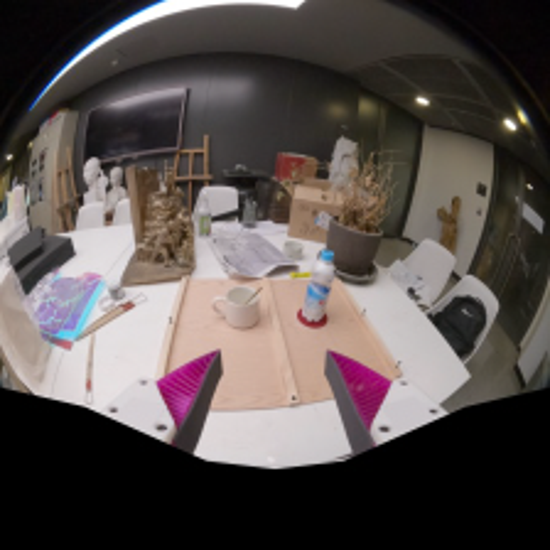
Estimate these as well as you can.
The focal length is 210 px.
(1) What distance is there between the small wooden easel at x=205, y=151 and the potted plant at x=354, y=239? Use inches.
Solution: 86.0 in
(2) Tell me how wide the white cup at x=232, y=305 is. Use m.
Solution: 0.104 m
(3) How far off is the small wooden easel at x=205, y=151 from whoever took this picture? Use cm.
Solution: 209.2 cm
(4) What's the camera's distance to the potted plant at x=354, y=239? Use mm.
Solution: 731 mm
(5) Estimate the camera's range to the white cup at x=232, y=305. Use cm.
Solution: 50.4 cm
